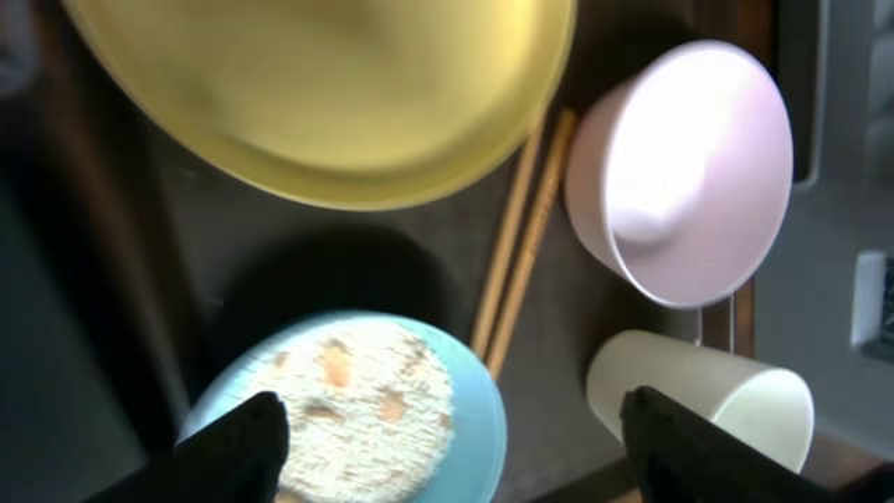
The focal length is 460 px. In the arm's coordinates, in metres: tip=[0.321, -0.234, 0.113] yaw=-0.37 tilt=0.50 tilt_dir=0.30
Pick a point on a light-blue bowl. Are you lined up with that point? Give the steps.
Light-blue bowl: at (464, 481)
Going straight down, the gripper lands at: (343, 289)
Gap right in the picture ~ 0.049 m
Gap up in the picture ~ -0.090 m
Picture right, in the arm's axes = (cos(yaw), sin(yaw)) = (cos(-0.37), sin(-0.37)) = (0.932, -0.362)
Picture up, in the arm's axes = (-sin(yaw), cos(yaw)) = (0.362, 0.932)
Move = gap right * picture right + gap up * picture up = 0.049 * (0.932, -0.362) + (-0.090) * (0.362, 0.932) = (0.013, -0.102) m
New position = tip + move = (0.321, -0.234) + (0.013, -0.102) = (0.334, -0.336) m
Length of the move = sqrt(0.013**2 + (-0.102)**2) = 0.103 m
Lined up (within 0.02 m)? 0.103 >= 0.02, so no
